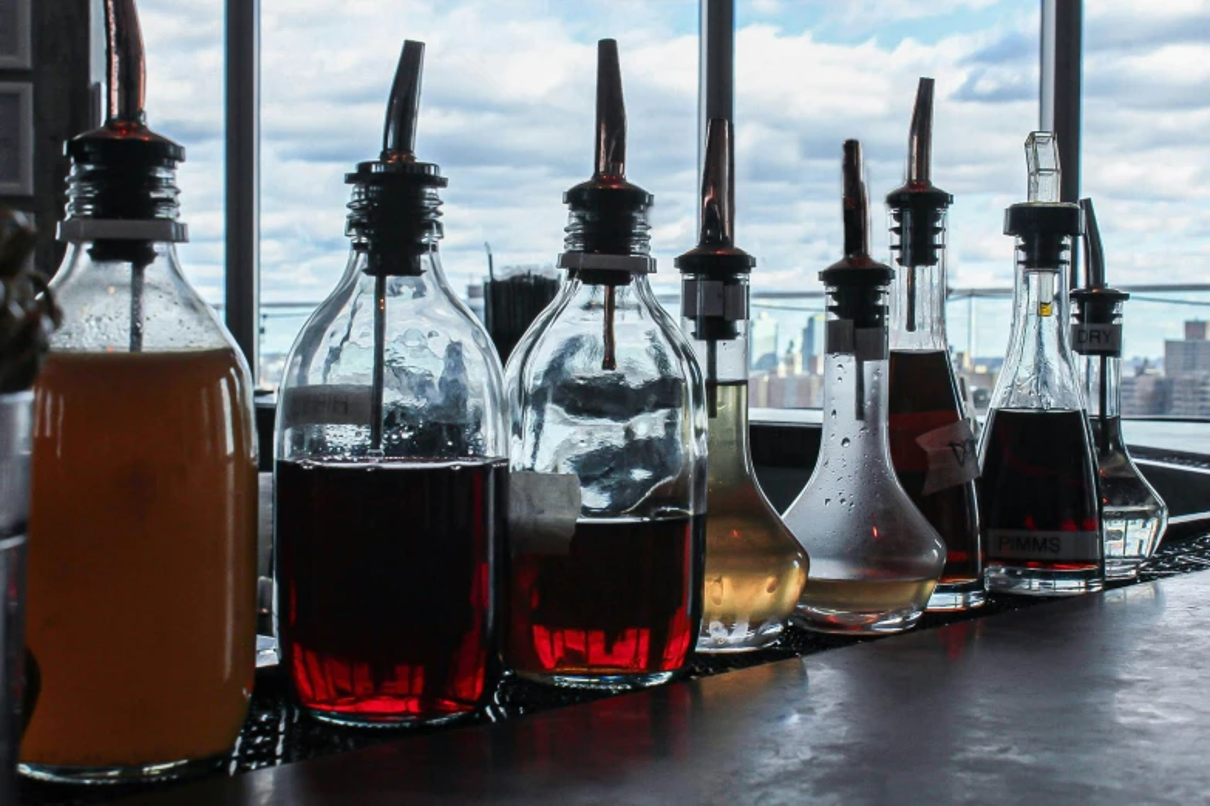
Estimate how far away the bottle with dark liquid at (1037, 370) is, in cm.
82.0
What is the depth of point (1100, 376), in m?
0.96
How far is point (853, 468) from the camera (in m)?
0.70
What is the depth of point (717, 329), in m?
0.65
